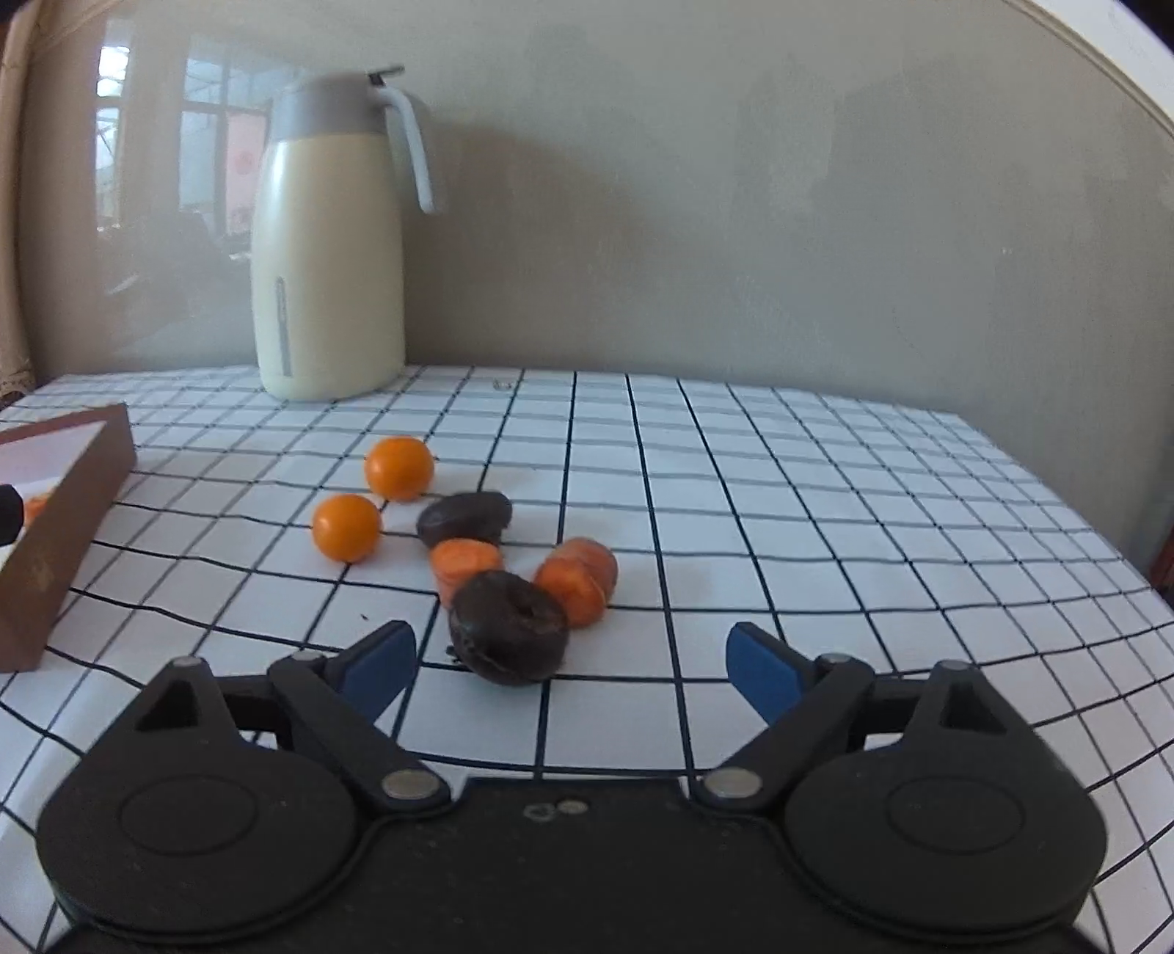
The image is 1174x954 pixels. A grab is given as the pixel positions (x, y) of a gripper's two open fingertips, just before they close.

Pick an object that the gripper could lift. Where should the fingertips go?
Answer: [[442, 678], [624, 580]]

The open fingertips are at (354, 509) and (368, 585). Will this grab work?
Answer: Yes

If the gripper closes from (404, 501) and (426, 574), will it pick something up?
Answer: No

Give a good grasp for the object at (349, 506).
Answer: [[299, 552], [401, 536]]

